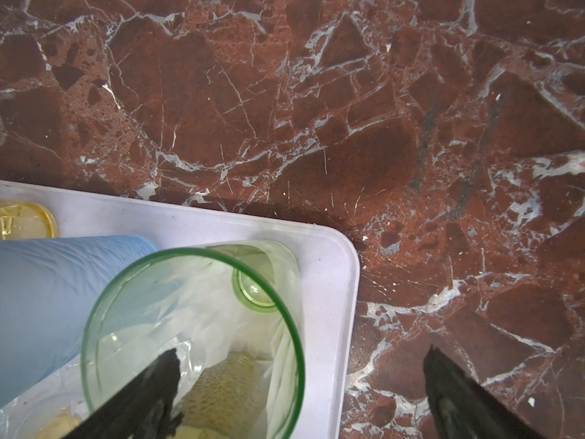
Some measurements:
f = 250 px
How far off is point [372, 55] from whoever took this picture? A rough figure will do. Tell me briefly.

Along the camera's viewing axis, point [372, 55] is 218 mm out.

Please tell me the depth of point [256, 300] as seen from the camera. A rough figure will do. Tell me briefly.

The range from the camera to point [256, 300] is 226 mm.

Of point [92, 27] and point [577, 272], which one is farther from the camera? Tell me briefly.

When point [577, 272] and point [92, 27] are compared by camera distance, the farther is point [92, 27].

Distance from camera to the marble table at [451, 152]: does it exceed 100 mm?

Yes.

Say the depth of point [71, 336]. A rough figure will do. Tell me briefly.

The range from the camera to point [71, 336] is 138 mm.

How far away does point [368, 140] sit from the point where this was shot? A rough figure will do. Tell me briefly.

The camera is separated from point [368, 140] by 220 mm.

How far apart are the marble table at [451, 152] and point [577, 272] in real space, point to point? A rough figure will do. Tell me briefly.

The actual distance between the marble table at [451, 152] and point [577, 272] is close to 144 mm.

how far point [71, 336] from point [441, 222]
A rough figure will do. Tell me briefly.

The real-world distance between point [71, 336] and point [441, 222] is approximately 270 mm.

